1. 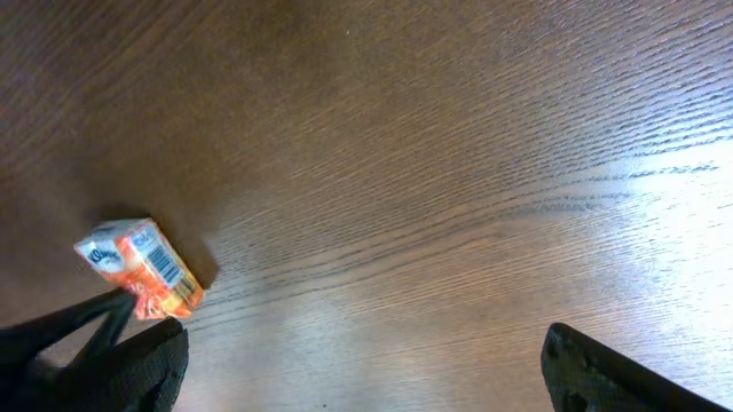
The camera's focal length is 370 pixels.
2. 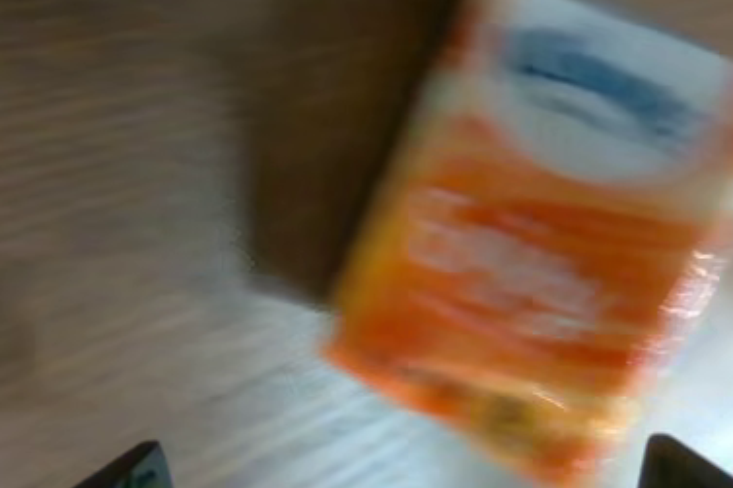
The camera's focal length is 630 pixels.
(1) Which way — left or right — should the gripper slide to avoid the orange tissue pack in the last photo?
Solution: left
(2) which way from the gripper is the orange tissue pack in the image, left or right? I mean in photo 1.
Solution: left
